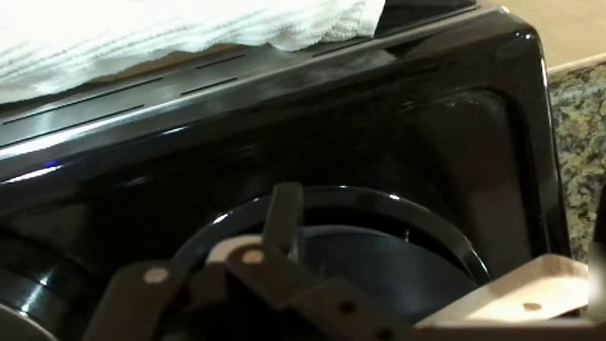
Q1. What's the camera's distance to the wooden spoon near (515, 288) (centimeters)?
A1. 18cm.

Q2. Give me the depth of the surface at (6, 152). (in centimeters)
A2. The surface at (6, 152) sits about 36cm away.

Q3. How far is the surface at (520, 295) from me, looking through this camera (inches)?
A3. Somewhere near 7in.

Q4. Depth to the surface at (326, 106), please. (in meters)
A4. 0.31m.

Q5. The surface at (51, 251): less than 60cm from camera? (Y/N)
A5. Y.

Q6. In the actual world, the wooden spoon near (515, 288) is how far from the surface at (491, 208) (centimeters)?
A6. Somewhere around 16cm.

